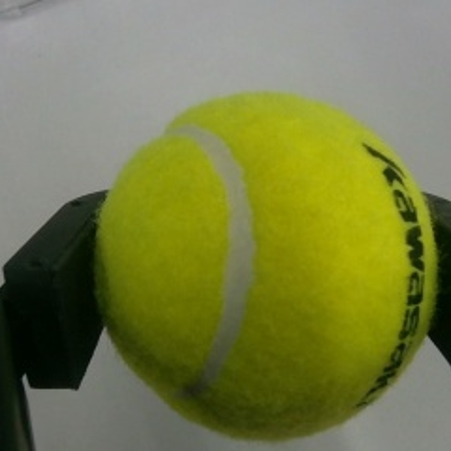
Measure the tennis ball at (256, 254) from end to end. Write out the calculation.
Real size ≈ 6.3 cm
Edge pixels: (148, 145), (388, 386)
Size in pixels = √((388 - 148)² + (386 - 145)²) = 340 px
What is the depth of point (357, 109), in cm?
20.6
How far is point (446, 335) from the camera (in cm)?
8.5
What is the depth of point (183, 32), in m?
0.218
